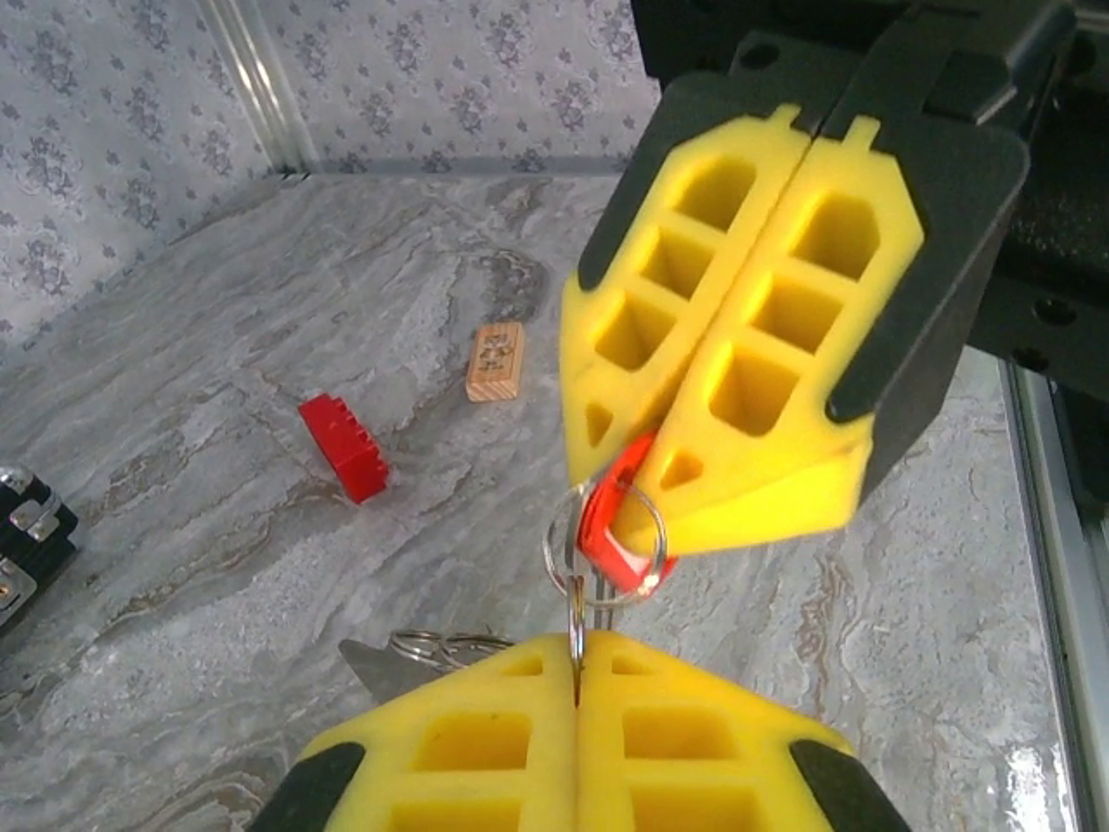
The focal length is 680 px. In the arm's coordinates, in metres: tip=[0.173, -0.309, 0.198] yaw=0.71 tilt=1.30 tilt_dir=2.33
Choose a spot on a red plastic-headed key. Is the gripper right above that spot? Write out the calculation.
Red plastic-headed key: at (612, 520)
Where the gripper would land: below the image
Gap right in the image ≈ 0.007 m
Gap up in the image ≈ 0.016 m
Image right, in the arm's axes = (cos(yaw), sin(yaw)) = (cos(0.71), sin(0.71)) = (0.758, 0.652)
Image up, in the arm's axes = (-sin(yaw), cos(yaw)) = (-0.652, 0.758)
Move = gap right × image right + gap up × image up = 0.007 × (0.758, 0.652) + 0.016 × (-0.652, 0.758) = (-0.005, 0.017) m
New position = tip + move = (0.173, -0.309) + (-0.005, 0.017) = (0.168, -0.292) m
Distance to move = √((-0.005)² + 0.017²) = 0.018 m
Lined up (within 0.02 m)? 0.018 < 0.02, so yes
